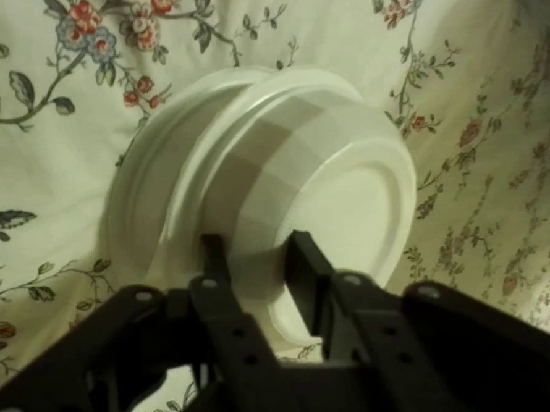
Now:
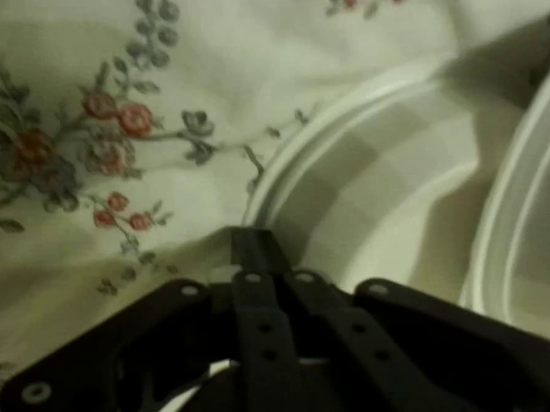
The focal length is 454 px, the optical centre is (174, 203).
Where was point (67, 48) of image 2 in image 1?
out of view
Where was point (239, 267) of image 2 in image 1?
on the gripper
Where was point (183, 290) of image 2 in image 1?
on the gripper
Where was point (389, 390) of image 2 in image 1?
on the gripper
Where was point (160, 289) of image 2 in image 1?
on the gripper
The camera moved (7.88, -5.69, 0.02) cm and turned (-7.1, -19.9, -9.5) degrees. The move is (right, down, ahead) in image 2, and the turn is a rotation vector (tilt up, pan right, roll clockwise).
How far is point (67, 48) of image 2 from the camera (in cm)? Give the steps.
Match in image 1: out of view, so can't triangulate
Depth by eye ≈ 13.1 cm
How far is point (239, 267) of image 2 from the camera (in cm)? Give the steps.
Match in image 1: it moves with the camera, so can't triangulate
Depth by eye ≈ 14.1 cm
